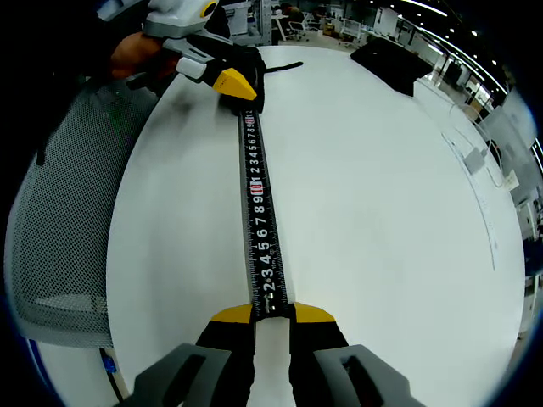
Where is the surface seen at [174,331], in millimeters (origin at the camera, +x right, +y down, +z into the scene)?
(-87, 102, 116)

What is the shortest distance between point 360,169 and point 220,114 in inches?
7.48

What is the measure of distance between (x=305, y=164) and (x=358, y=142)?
8.2 centimetres

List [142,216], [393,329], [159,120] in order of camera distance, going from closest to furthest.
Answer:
[393,329] → [142,216] → [159,120]

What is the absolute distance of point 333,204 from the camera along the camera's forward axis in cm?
15.8

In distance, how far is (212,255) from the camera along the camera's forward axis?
14.2 centimetres

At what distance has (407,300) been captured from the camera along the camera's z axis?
4.78 inches

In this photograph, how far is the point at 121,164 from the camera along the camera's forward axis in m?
0.199

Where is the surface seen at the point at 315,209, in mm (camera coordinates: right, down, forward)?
(37, -6, 156)

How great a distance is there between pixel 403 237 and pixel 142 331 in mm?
275

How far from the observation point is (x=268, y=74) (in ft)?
0.835

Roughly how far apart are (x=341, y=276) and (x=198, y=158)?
0.184m

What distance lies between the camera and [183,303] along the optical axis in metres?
0.127

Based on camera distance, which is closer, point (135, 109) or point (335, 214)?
point (335, 214)

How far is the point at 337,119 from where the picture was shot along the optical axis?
0.202 m

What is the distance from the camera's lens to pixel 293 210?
0.156 metres

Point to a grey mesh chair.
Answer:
(59, 220)

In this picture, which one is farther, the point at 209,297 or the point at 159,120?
the point at 159,120
